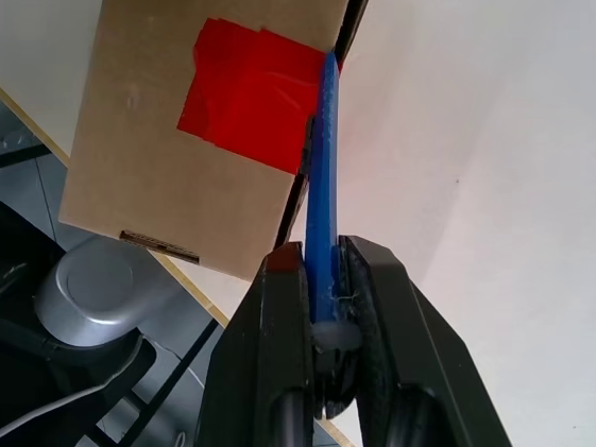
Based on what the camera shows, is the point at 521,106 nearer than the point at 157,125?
No

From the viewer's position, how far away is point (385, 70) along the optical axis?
206 mm

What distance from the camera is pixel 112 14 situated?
12.9cm

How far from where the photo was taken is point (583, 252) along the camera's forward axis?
0.707 ft

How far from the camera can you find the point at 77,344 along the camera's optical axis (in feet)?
1.103

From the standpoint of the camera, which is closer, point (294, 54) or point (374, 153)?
point (294, 54)

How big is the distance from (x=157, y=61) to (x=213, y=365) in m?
0.106

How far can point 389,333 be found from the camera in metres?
0.064

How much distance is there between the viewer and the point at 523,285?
0.222 meters

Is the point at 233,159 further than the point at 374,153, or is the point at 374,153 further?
the point at 374,153

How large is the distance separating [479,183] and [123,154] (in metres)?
0.169

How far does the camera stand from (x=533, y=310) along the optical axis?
22.4 cm

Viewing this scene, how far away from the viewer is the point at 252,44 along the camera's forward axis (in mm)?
131

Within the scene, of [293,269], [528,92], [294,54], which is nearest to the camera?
[293,269]

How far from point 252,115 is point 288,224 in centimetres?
3.8

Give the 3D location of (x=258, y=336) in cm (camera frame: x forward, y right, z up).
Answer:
(6.5, -0.6, -1.7)

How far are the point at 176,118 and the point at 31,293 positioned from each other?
27.9 centimetres

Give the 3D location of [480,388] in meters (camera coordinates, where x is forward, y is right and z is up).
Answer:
(0.061, 0.027, -0.024)

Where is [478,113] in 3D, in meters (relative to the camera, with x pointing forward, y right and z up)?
(0.206, 0.091, 0.056)

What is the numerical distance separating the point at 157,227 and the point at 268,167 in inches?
1.72

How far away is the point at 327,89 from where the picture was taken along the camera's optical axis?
0.125m

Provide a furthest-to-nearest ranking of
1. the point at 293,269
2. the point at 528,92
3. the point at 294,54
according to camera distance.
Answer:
the point at 528,92
the point at 294,54
the point at 293,269

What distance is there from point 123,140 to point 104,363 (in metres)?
0.341
